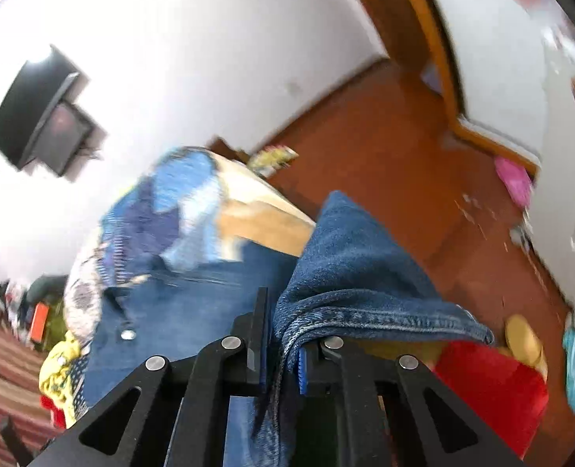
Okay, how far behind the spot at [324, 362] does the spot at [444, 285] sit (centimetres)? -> Just about 53.5 cm.
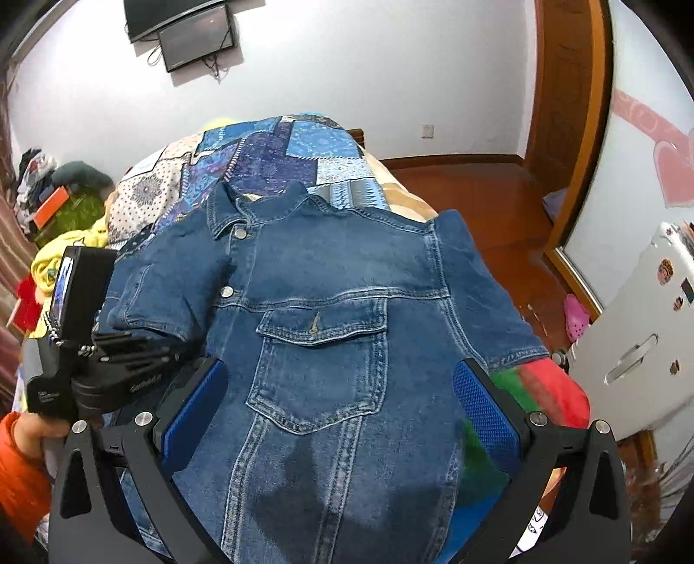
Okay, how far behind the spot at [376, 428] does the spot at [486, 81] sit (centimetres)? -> Just about 99.5 cm.
